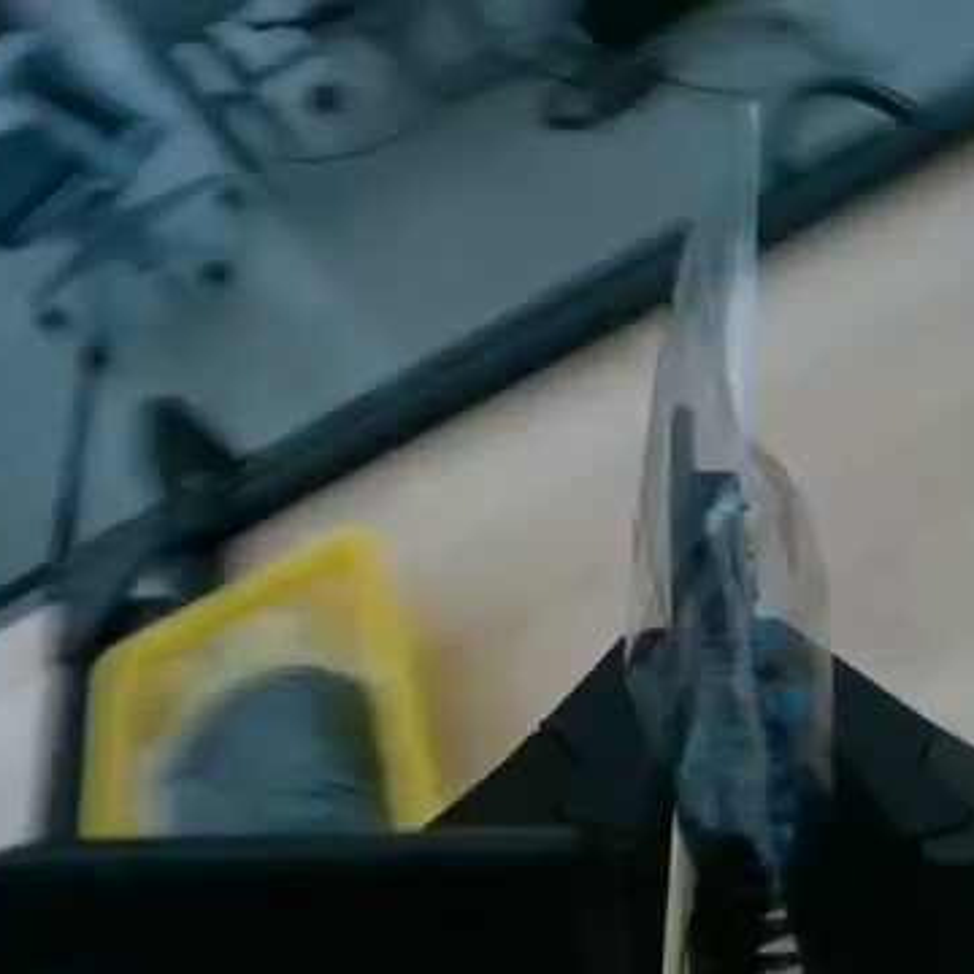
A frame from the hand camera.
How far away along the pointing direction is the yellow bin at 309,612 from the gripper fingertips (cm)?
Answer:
18.5 cm
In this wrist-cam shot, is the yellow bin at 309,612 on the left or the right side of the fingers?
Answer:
left
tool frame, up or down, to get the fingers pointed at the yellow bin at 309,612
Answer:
down
